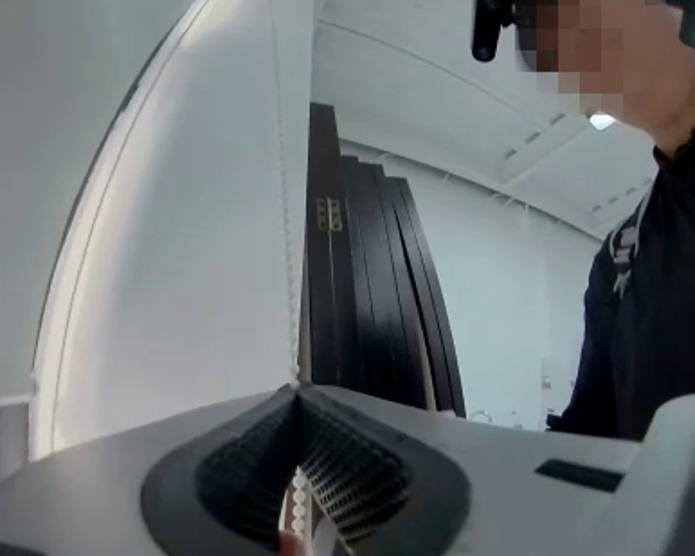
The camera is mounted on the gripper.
- viewer distance to the spot at pixel (x=492, y=393): 1.79 m.
- deeper object, the spot at pixel (x=458, y=71) vs the spot at pixel (x=400, y=134): The spot at pixel (x=400, y=134).
- the spot at pixel (x=519, y=333) range from camera: 2.06 m.
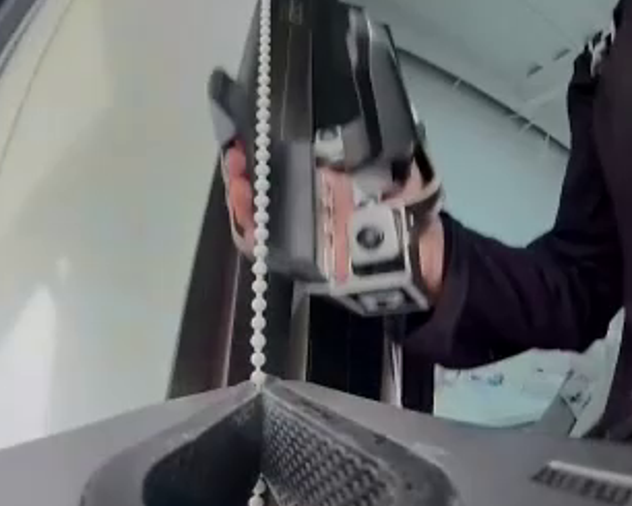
- viewer distance to the spot at pixel (x=3, y=341): 0.17 m.
- deeper object, the spot at pixel (x=434, y=62) vs the spot at pixel (x=168, y=248): The spot at pixel (x=434, y=62).
- the spot at pixel (x=502, y=180) range from camera: 2.09 m.
